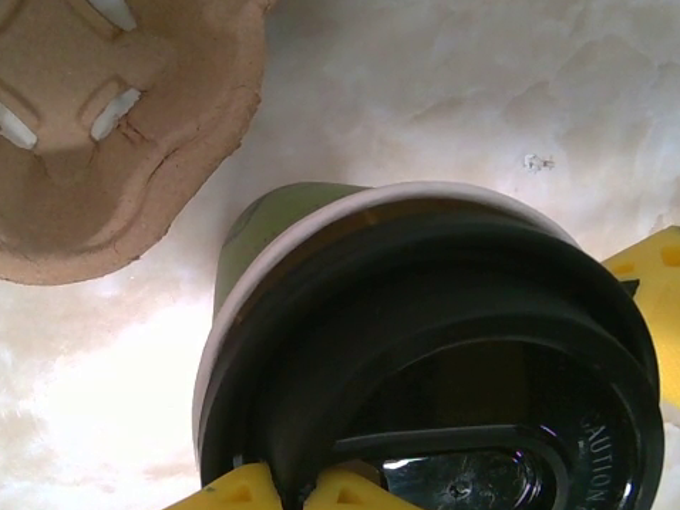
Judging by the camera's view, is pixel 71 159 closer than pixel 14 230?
No

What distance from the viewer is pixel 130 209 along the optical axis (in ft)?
0.493

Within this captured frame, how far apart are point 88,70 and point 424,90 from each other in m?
0.117

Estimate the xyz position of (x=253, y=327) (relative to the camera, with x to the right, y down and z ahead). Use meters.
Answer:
(-0.014, 0.012, 0.088)

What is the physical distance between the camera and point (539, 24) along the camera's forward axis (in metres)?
0.222

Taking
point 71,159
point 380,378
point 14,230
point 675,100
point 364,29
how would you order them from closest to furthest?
point 380,378 < point 14,230 < point 71,159 < point 364,29 < point 675,100

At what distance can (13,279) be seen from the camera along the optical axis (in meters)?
0.141

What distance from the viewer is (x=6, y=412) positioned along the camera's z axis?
0.191 metres

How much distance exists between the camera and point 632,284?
133mm

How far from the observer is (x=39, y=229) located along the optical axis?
152mm

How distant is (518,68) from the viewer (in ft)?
0.733

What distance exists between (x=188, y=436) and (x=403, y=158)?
0.138m

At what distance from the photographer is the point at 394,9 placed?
20.3 centimetres

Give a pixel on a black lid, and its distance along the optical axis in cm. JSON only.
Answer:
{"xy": [455, 333], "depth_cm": 8.1}

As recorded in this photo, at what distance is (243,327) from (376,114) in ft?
0.455

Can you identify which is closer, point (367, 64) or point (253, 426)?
point (253, 426)

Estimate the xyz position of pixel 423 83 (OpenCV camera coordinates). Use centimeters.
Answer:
(3.0, -6.3, 21.3)

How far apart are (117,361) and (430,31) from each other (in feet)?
0.544
